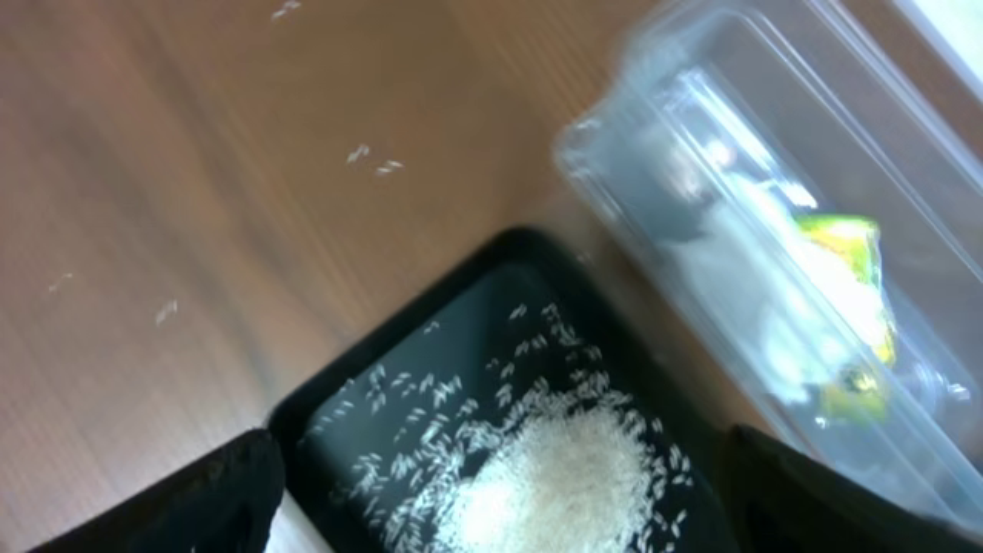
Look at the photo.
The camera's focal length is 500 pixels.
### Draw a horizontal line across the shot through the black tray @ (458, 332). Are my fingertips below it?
yes

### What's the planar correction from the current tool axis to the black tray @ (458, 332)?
left: 2.2 centimeters, then down: 8.9 centimeters

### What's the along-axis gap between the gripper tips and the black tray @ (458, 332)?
18.3 centimeters

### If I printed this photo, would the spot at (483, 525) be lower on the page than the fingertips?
yes

